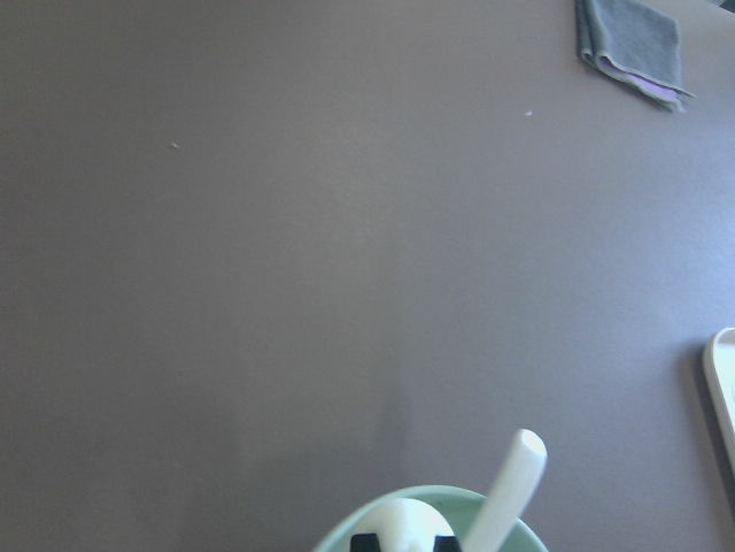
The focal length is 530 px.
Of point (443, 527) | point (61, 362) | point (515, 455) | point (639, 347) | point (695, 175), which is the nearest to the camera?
point (443, 527)

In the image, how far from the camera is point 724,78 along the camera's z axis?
1.905ft

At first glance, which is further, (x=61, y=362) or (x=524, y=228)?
(x=524, y=228)

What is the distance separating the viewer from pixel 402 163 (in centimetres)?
35.9

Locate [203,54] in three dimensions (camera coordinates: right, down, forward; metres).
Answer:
(-0.103, -0.140, 0.334)

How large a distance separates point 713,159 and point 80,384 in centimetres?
55.6

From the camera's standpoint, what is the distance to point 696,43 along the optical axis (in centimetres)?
58.9

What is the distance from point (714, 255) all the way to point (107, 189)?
0.462m

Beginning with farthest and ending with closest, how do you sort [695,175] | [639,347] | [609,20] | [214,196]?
[609,20] → [695,175] → [639,347] → [214,196]

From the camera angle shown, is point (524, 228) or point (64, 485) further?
point (524, 228)

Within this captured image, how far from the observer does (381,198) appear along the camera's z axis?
0.342m

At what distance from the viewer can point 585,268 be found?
38.5 centimetres

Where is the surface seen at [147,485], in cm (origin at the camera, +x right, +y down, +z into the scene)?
(-9.6, 9.0, 23.3)

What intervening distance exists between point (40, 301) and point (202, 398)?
3.38 inches

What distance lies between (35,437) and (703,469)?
39.0cm

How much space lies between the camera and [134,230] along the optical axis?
274 mm

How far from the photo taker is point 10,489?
0.702 ft

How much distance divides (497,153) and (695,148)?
0.239 meters

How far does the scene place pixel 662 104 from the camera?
1.674 ft

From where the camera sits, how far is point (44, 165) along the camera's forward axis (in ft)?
0.886

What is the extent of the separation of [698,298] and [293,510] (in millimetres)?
353

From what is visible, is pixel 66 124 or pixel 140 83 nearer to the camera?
pixel 66 124

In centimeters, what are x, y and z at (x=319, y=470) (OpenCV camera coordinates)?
(-2.4, 9.4, 26.2)
